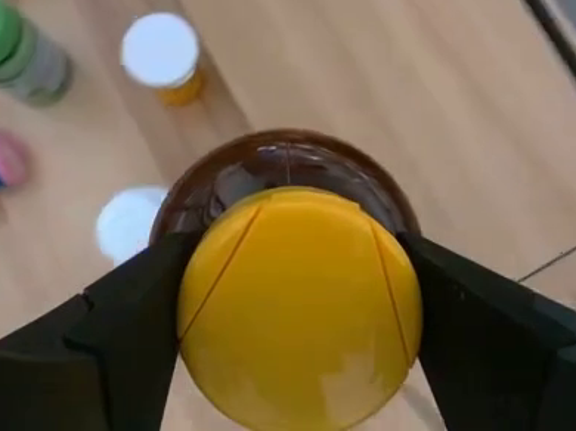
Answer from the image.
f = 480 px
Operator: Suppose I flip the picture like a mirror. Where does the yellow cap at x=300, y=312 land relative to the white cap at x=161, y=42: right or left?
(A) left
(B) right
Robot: (A) left
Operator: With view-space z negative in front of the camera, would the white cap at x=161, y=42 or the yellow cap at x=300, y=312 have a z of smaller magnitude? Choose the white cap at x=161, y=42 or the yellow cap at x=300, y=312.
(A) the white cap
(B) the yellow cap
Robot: (B) the yellow cap
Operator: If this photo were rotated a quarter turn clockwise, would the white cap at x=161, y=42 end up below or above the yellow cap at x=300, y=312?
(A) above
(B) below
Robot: (A) above
